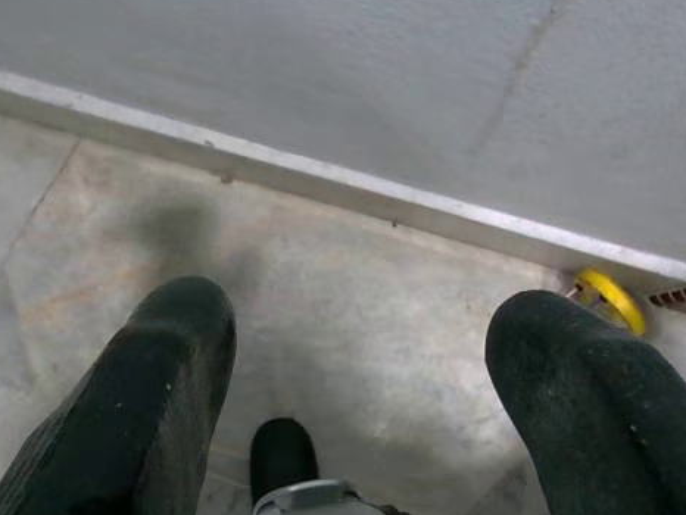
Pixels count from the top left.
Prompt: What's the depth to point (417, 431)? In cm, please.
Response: Close to 66.3 centimetres.

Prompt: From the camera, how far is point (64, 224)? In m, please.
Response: The camera is 0.655 metres from point (64, 224).

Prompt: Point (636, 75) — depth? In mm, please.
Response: Somewhere near 337 millimetres.

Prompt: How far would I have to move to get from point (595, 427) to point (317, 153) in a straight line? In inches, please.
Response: It comes to 20.2 inches.

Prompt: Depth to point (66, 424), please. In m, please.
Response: Around 0.061 metres.

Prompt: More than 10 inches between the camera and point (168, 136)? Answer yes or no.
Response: Yes.

